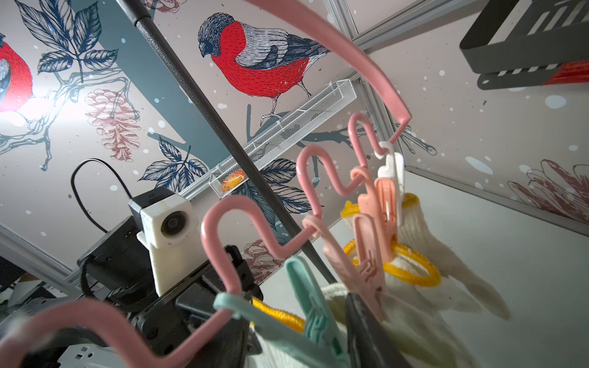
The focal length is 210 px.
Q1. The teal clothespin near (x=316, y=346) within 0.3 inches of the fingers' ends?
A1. Nope.

